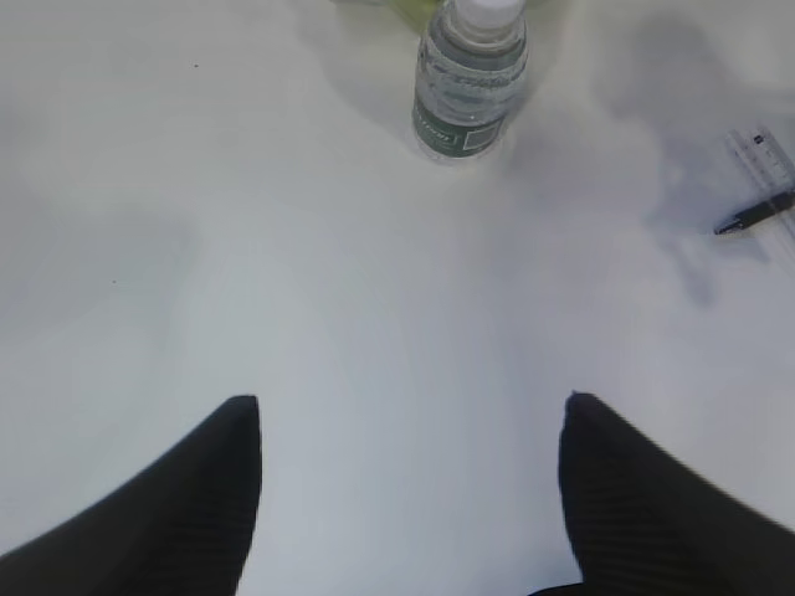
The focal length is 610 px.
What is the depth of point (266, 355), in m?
0.414
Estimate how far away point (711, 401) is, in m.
0.410
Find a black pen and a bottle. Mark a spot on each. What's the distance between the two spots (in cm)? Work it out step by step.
Black pen: pixel (765, 210), depth ≈ 42.3 cm
Bottle: pixel (473, 46), depth ≈ 29.2 cm
Gap across the image ≈ 22.5 cm
Depth gap = 42.3 - 29.2 = 13.1 cm
Distance = √(gap across the image² + depth gap²) = √(22.5² + 13.1²) = 26.0 cm
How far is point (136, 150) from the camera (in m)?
0.434
